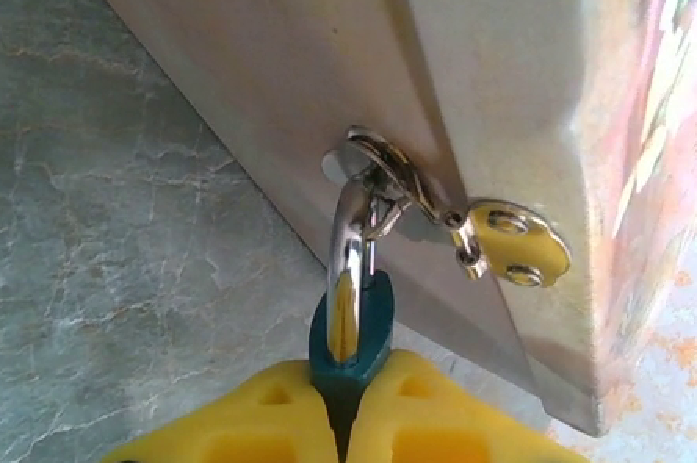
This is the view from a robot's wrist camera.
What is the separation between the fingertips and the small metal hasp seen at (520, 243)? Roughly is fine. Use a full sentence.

Distance from the claw tips to the small metal hasp seen at (520, 243) is estimated at 37 mm.

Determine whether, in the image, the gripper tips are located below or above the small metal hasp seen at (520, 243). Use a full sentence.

The gripper tips appear below the small metal hasp seen at (520, 243) in the image.

